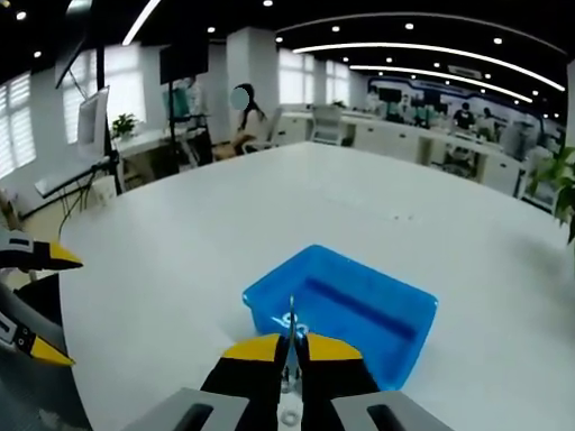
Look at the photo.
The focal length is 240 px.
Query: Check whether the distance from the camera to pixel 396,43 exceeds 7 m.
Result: No.
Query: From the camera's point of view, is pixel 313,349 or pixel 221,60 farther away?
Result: Pixel 221,60.
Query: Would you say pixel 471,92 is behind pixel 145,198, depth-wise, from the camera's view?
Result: Yes.
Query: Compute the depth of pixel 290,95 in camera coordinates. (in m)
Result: 5.13 m.
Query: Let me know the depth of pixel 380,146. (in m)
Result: 2.47 m.
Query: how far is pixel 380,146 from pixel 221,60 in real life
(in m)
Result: 3.77 m.
